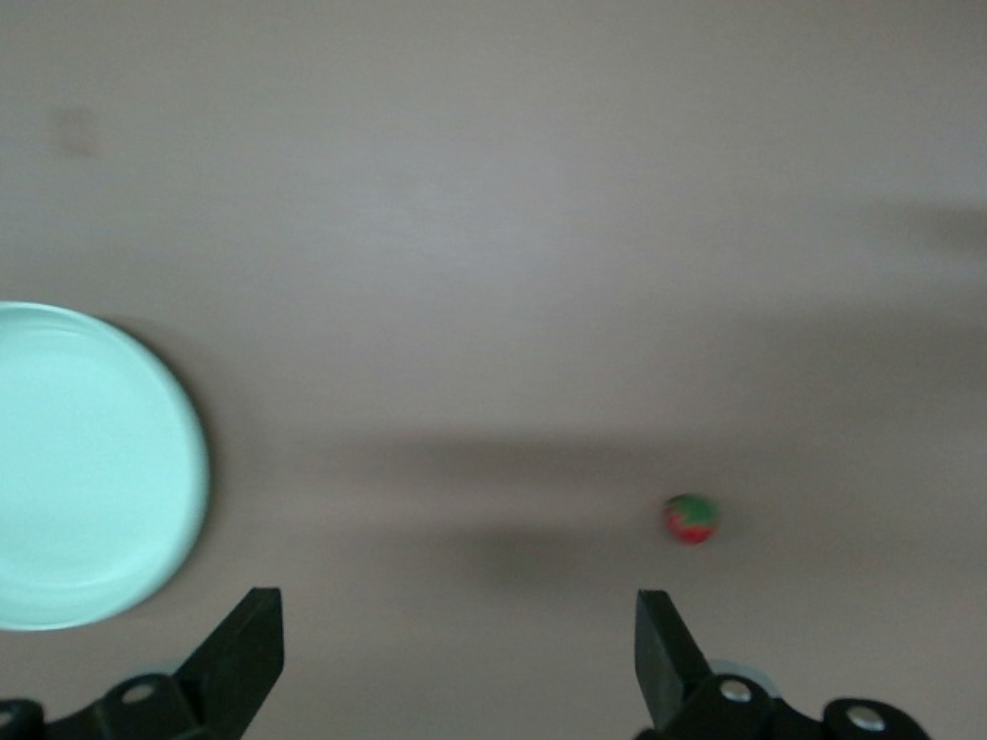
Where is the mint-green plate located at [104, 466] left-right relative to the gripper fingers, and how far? 24.0 centimetres left
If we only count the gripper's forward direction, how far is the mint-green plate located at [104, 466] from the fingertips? Approx. 21.1 centimetres
